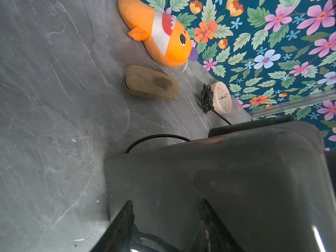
The point at (51, 148) is more remote from the camera than the grey boxy steel coffee machine @ (225, 179) by 12.9 centimeters.
Of the point at (266, 91) and the point at (241, 197), the lower depth value goes to the point at (241, 197).
Relative to the camera, the point at (64, 138) sits at a depth of 22.7 centimeters.
In camera coordinates, the point at (183, 217) has a depth of 10.9 centimeters.
The estimated depth of the point at (267, 208) from the camera is 6.9 centimeters.
